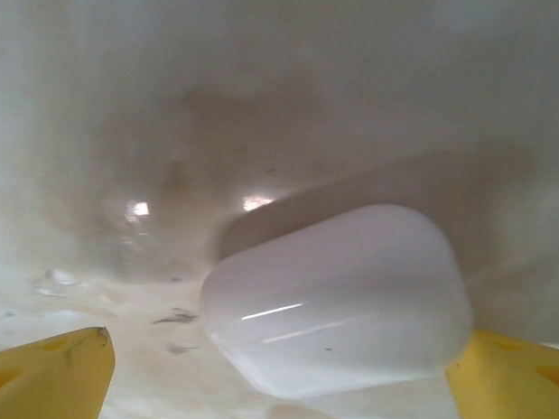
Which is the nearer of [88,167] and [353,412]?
[88,167]

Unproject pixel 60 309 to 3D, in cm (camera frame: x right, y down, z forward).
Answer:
(-7.4, 3.4, 11.8)

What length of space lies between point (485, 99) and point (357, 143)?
0.03 meters

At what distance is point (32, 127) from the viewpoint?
8.6cm

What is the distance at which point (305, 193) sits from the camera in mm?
83

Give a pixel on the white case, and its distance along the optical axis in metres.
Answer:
(335, 297), 0.078 metres

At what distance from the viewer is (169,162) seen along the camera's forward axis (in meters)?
0.09

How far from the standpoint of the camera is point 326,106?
0.07 meters

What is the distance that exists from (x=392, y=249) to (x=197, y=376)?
0.09m

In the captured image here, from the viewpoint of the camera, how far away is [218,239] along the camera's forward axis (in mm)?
94

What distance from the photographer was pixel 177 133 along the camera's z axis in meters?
0.08

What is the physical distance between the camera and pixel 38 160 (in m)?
0.09

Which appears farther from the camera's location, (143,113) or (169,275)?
(169,275)

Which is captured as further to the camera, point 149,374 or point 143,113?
point 149,374

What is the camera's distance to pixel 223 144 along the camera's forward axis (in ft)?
0.26

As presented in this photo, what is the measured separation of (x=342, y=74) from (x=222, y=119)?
0.03 metres

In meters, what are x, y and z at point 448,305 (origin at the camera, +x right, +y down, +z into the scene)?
(0.037, 0.021, 0.078)
